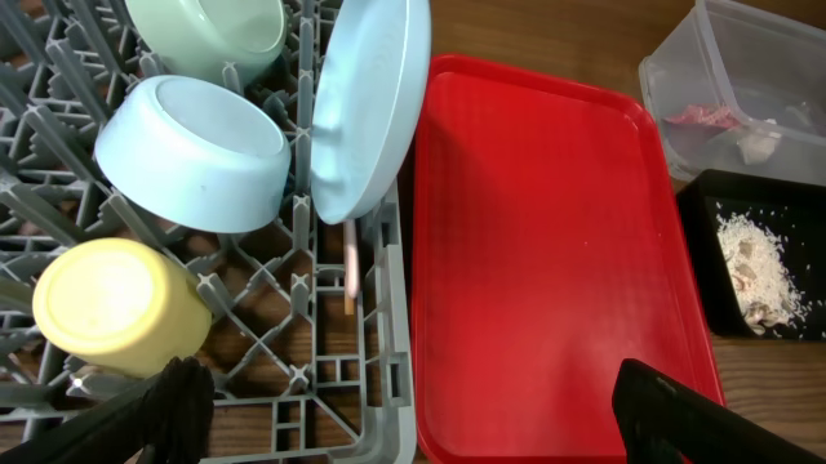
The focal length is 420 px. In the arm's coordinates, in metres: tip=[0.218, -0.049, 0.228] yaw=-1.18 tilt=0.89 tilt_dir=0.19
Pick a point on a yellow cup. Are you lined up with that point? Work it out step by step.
Yellow cup: at (116, 299)
Spot straight below the gripper: (332, 402)
Offset right in the picture: about -0.114 m
Offset up in the picture: about 0.041 m
Picture right, in the arm's axes = (cos(yaw), sin(yaw)) = (cos(-1.18), sin(-1.18)) = (0.381, -0.925)
Picture up, in the arm's axes = (-sin(yaw), cos(yaw)) = (0.925, 0.381)
Move = offset right * picture right + offset up * picture up = -0.114 * (0.381, -0.925) + 0.041 * (0.925, 0.381) = (-0.006, 0.121) m
New position = tip + move = (0.218, -0.049) + (-0.006, 0.121) = (0.212, 0.072) m
Distance to move = sqrt((-0.006)^2 + 0.121^2) = 0.121 m
Lined up (within 0.02 m)? 0.121 >= 0.02, so no
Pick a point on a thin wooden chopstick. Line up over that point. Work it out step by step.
Thin wooden chopstick: at (349, 263)
Spot straight below the gripper: (332, 402)
Offset right in the picture: about 0.002 m
Offset up in the picture: about 0.096 m
Picture right, in the arm's axes = (cos(yaw), sin(yaw)) = (cos(-1.18), sin(-1.18)) = (0.381, -0.925)
Picture up, in the arm's axes = (-sin(yaw), cos(yaw)) = (0.925, 0.381)
Move = offset right * picture right + offset up * picture up = 0.002 * (0.381, -0.925) + 0.096 * (0.925, 0.381) = (0.090, 0.035) m
New position = tip + move = (0.218, -0.049) + (0.090, 0.035) = (0.308, -0.014) m
Distance to move = sqrt(0.090^2 + 0.035^2) = 0.097 m
Lined up before the move (within 0.02 m)? 0.097 >= 0.02, so no
